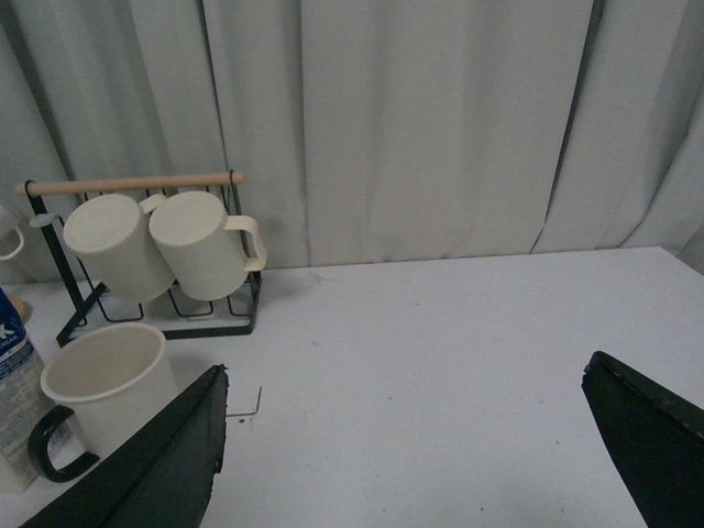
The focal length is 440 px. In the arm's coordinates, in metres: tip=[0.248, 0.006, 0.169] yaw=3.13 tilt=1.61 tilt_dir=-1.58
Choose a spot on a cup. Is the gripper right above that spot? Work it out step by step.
Cup: pixel (191, 228)
Going straight down, the gripper lands: below the image
Error right in the image: about -0.170 m
Error up in the image: about 0.318 m
Image right, in the arm's axes = (cos(yaw), sin(yaw)) = (cos(3.13), sin(3.13)) = (-1.000, 0.012)
Image up, in the arm's axes = (-sin(yaw), cos(yaw)) = (-0.012, -1.000)
Move = error right * image right + error up * image up = -0.170 * (-1.000, 0.012) + 0.318 * (-0.012, -1.000) = (0.166, -0.320) m
Target = tip + move = (0.248, 0.006) + (0.166, -0.320) = (0.414, -0.314) m
Distance to move = sqrt(0.166^2 + (-0.320)^2) = 0.360 m
Lined up (within 0.02 m)? 0.360 >= 0.02, so no
